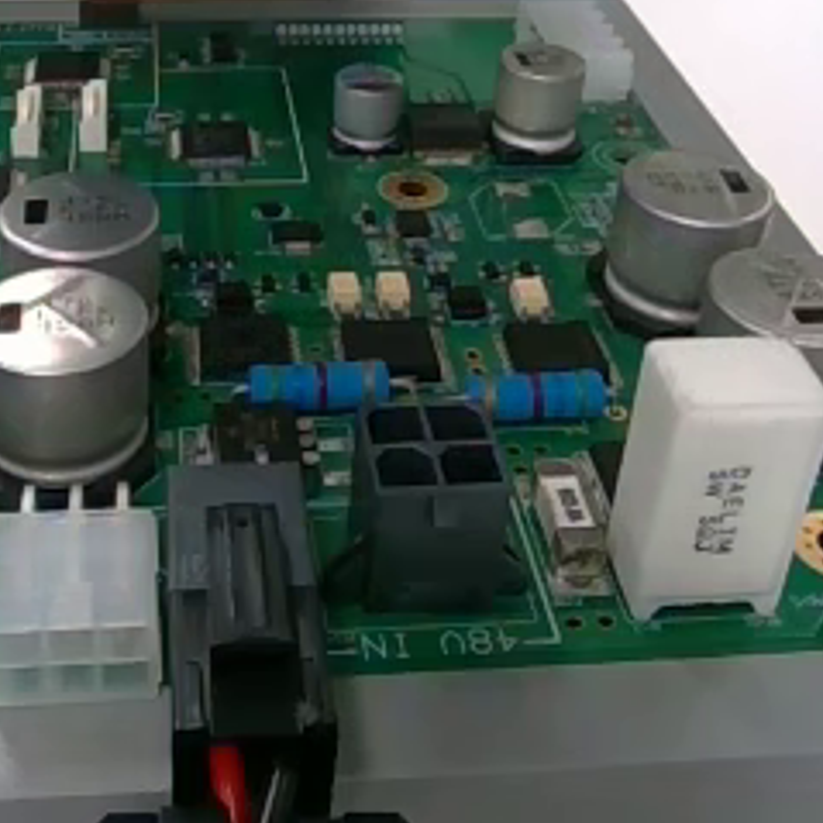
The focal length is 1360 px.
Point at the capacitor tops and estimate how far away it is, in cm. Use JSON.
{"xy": [70, 328], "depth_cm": 13.3}
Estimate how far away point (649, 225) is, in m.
0.154
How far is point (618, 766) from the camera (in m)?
0.108
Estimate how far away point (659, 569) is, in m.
0.118
